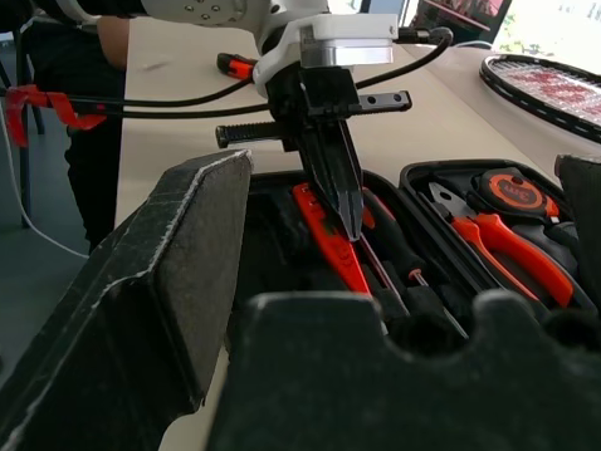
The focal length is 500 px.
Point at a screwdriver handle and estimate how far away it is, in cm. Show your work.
Position in the image: (499, 239)
Edges: (476, 218), (573, 296)
Size in pixels = sqrt((573 - 476)^2 + (296 - 218)^2) = 124 px
Actual size ≈ 7.9 cm
Depth = focal length * actual size / size in pixels = 500 * 7.9 / 124 = 31.9 cm
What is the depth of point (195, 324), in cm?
6.8
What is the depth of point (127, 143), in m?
0.363
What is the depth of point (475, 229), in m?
0.318
